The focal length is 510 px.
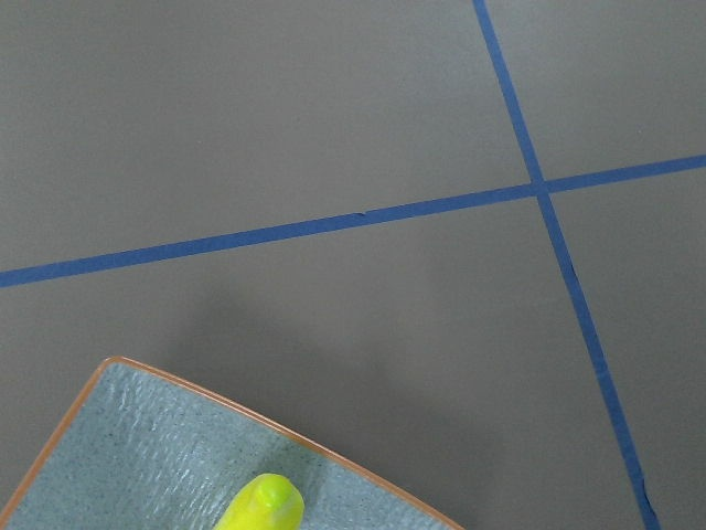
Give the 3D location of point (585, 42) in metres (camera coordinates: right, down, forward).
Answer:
(0.190, -0.184, 0.419)

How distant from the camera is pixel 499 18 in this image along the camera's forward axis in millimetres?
416

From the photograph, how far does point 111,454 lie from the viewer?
255 mm

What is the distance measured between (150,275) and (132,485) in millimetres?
130

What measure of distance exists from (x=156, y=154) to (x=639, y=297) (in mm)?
355

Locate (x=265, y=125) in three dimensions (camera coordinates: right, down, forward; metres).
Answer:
(-0.063, -0.102, 0.369)

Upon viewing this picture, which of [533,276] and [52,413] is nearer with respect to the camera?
[52,413]

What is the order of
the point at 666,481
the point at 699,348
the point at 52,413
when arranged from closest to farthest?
the point at 52,413
the point at 666,481
the point at 699,348

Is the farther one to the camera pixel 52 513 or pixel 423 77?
pixel 423 77

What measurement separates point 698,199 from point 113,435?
0.43m

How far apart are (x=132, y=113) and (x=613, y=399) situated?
0.39m

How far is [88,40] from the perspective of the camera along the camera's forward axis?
0.37 metres

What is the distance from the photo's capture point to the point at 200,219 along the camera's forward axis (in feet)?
1.13

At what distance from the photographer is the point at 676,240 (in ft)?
1.25

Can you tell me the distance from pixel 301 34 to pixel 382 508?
33.3 centimetres

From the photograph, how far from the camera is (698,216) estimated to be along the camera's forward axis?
15.25 inches

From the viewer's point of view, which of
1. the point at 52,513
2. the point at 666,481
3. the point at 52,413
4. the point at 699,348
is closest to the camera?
the point at 52,513

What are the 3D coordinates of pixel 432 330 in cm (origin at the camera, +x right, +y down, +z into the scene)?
(5.4, 4.2, 34.2)

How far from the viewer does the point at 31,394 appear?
0.31 m

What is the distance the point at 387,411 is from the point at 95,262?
0.21 meters

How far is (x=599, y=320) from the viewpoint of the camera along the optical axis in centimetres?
35.7

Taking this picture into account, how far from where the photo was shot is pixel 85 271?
0.33m
